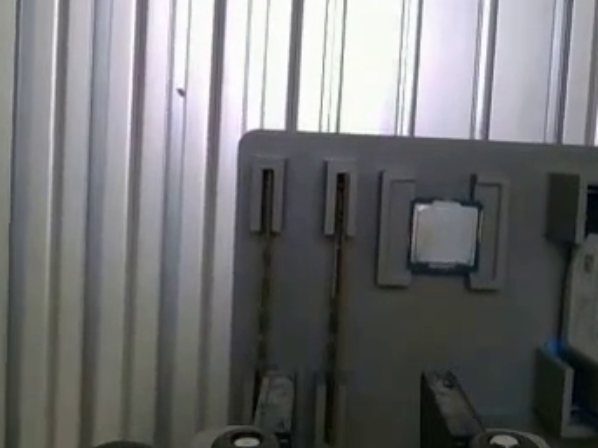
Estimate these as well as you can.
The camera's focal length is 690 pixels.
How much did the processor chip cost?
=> The photo can't tell me what it cost.
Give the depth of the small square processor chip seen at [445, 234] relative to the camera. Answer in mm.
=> Close to 344 mm.
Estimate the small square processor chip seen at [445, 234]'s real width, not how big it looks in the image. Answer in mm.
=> Approximately 32 mm.
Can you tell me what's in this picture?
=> A grey board with raised holders carries a square processor chip and a couple of long thin upright parts, in front of a ridged, light-coloured wall, with parts of a gripper along the bottom edge.
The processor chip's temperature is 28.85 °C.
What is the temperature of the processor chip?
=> 28.85 °C
